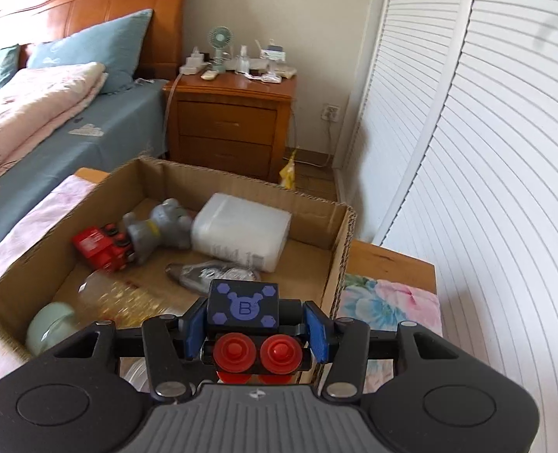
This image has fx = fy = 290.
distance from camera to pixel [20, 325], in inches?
Approx. 6.8 inches.
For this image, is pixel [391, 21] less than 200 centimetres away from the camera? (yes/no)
Yes.
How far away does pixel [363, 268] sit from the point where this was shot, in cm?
Approx. 32.0 centimetres.
